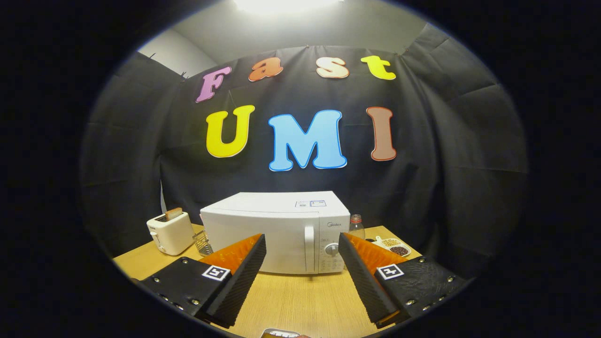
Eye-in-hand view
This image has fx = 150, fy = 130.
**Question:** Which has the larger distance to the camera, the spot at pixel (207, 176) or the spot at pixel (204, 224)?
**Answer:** the spot at pixel (207, 176)

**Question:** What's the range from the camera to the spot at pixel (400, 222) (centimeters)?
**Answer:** around 65.1 cm

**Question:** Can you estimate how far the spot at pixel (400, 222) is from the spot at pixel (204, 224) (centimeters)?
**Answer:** around 84.5 cm

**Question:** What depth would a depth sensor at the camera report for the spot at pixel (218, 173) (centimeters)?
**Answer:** around 71.0 cm

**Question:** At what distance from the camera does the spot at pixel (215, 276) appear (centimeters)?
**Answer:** around 5.8 cm

